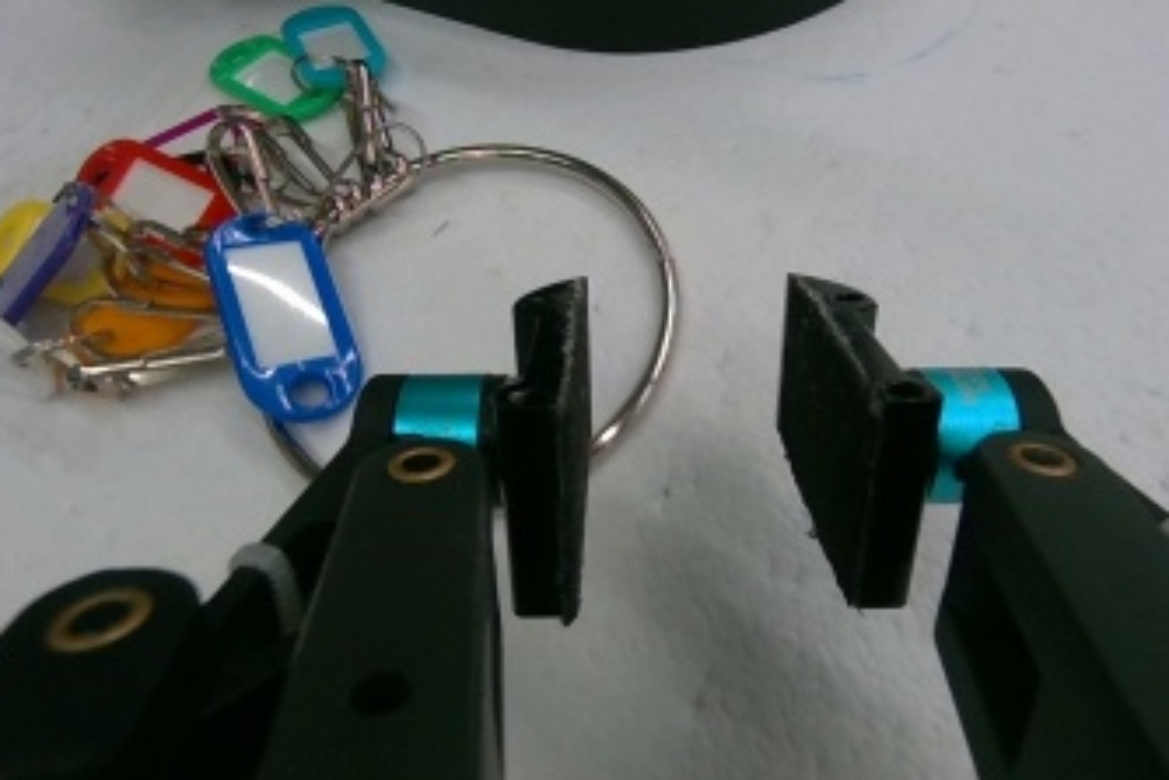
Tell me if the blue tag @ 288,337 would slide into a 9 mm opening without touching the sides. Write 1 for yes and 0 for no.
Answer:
0
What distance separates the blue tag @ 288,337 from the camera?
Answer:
around 0.142 m
